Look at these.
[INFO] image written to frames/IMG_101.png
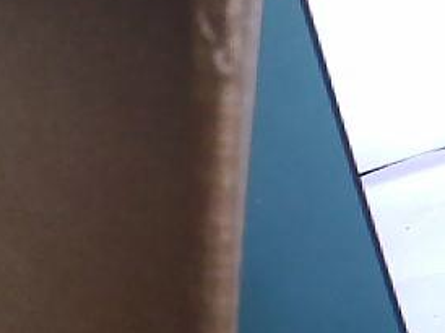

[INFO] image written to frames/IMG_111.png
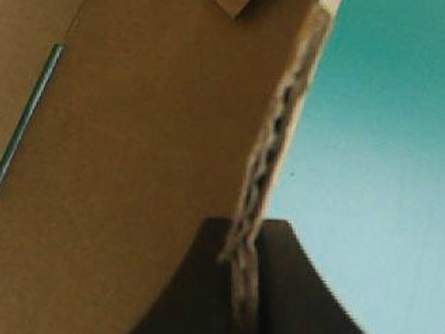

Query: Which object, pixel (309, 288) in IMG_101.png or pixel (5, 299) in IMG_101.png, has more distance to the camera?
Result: pixel (309, 288) in IMG_101.png
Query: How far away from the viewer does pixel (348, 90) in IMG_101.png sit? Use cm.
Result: 41.8 centimetres
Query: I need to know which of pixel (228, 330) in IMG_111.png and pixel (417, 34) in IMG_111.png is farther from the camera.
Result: pixel (417, 34) in IMG_111.png
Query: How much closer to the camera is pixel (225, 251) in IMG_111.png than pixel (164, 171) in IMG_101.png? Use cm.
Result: 6.7 centimetres
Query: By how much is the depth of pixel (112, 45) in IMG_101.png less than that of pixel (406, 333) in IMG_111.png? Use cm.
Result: 25.8 centimetres
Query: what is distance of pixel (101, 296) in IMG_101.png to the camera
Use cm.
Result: 17.8 centimetres
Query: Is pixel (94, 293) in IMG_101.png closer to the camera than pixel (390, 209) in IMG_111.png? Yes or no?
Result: yes
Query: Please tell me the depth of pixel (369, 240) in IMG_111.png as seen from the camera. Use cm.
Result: 39.3 centimetres
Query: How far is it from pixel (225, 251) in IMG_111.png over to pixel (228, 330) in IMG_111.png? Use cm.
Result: 1.8 centimetres
